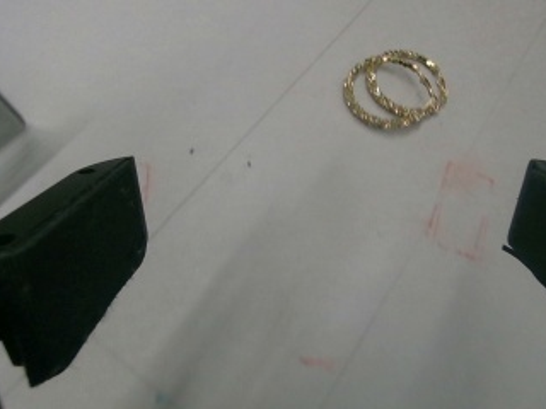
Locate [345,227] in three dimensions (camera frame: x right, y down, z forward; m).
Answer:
(0.032, 0.010, 0.158)

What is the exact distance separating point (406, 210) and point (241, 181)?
7.5 cm

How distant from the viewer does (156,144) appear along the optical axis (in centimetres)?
17.2

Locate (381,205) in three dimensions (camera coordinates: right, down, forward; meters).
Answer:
(0.049, 0.000, 0.163)

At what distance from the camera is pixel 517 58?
0.202 metres

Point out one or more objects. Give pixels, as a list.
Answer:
- rings (396, 89)

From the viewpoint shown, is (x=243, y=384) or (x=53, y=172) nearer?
(x=243, y=384)

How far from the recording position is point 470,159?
0.175 metres

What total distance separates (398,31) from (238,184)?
0.131 m

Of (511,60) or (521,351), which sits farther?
(511,60)

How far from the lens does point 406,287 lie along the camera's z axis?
150 millimetres

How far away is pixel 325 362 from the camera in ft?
0.454

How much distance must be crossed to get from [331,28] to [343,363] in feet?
0.561

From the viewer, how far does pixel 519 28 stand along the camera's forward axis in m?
0.211

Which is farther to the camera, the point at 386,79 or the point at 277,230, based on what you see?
the point at 386,79

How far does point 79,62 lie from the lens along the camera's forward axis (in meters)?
0.187

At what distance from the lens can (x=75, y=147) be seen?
0.555 ft

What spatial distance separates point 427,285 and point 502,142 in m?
0.089
